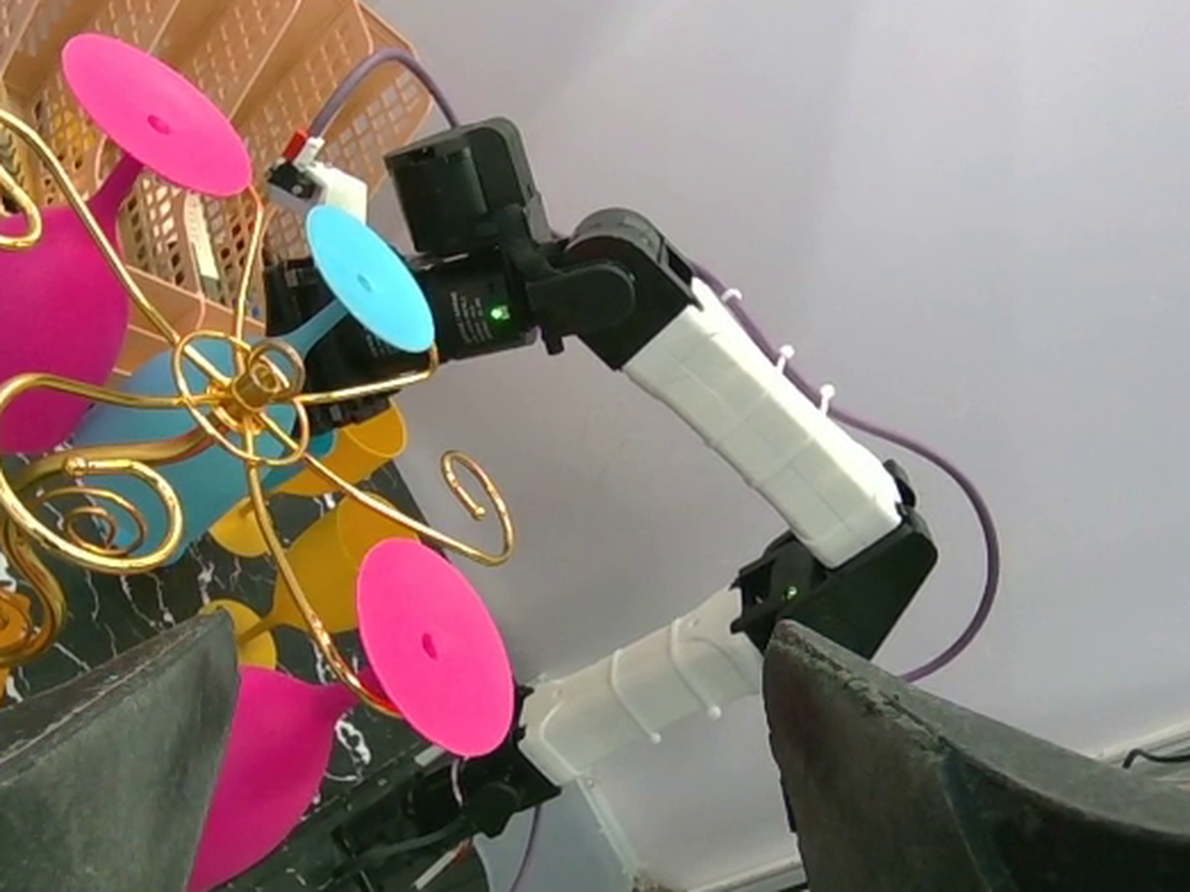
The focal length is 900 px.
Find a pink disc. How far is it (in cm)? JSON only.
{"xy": [428, 633], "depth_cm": 28.9}
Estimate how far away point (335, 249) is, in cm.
36.9
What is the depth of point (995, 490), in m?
0.77
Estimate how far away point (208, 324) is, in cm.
72.6
